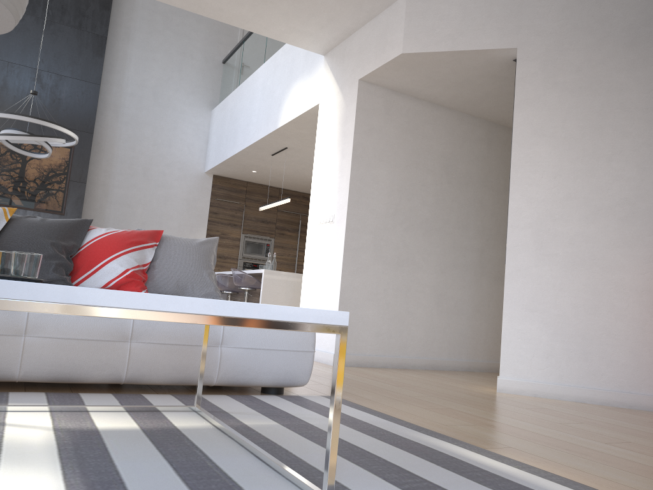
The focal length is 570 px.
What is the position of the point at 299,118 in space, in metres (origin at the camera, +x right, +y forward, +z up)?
(-0.30, 6.19, 1.38)

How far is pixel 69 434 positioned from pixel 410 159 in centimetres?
410

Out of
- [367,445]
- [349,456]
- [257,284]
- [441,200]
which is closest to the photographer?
[349,456]

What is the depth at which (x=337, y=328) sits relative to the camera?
1296 millimetres

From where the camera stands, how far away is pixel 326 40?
5.40 metres

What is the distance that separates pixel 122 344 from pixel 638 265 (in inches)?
128

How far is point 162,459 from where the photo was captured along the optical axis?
1.50 meters

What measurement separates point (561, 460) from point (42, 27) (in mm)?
8524

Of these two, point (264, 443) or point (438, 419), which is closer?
point (264, 443)

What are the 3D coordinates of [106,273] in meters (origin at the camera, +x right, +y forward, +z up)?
(-1.17, 3.01, -0.15)

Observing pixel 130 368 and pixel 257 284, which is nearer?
pixel 130 368

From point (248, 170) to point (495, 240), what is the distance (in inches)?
172

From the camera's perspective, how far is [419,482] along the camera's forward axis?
59.6 inches

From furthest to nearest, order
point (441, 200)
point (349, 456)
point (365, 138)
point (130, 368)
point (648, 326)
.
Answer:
point (441, 200) > point (365, 138) > point (648, 326) > point (130, 368) > point (349, 456)

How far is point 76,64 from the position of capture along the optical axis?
26.6 feet

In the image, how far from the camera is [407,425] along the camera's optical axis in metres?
2.31

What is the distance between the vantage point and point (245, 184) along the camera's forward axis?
9.55m

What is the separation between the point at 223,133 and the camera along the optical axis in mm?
8555

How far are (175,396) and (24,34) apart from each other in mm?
7301

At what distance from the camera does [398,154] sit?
5.17m

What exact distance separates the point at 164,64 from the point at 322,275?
18.5ft

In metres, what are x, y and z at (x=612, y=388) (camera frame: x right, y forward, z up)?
(1.87, 3.70, -0.94)
